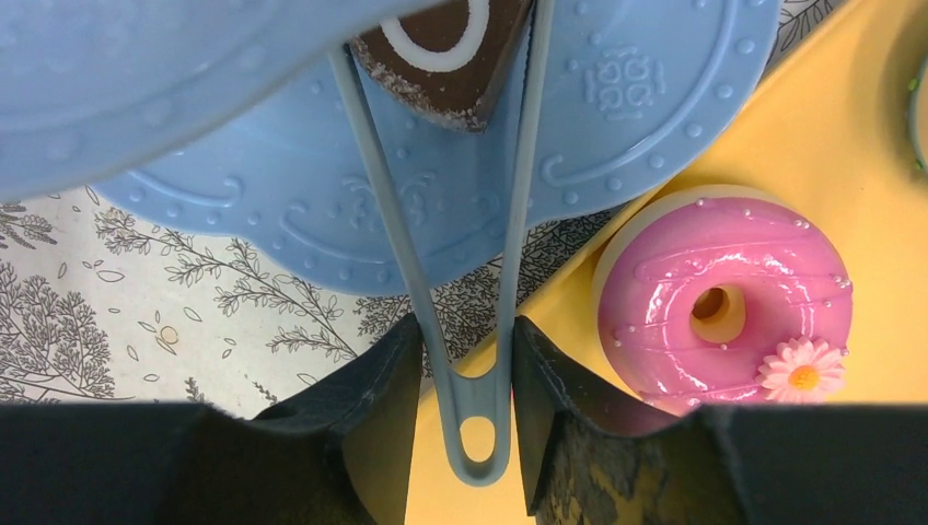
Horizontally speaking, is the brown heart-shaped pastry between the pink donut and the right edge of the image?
no

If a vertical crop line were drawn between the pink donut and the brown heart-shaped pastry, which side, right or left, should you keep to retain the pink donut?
right

